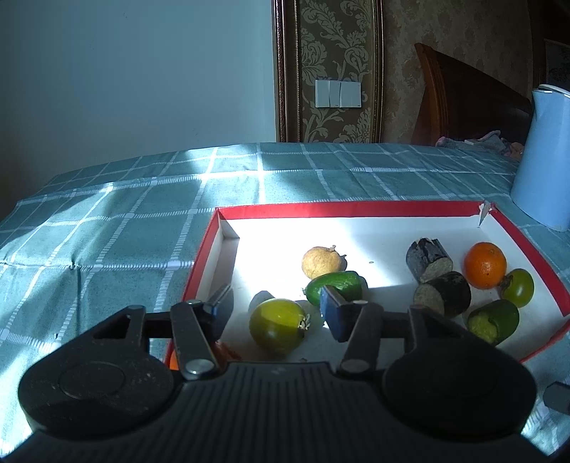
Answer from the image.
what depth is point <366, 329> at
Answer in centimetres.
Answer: 7.8 cm.
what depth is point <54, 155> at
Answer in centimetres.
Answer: 59.7 cm.
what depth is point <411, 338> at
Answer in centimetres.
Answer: 7.3 cm.
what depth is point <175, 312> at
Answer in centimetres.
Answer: 8.9 cm.
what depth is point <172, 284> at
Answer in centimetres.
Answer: 21.0 cm.
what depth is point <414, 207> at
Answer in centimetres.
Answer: 25.3 cm.
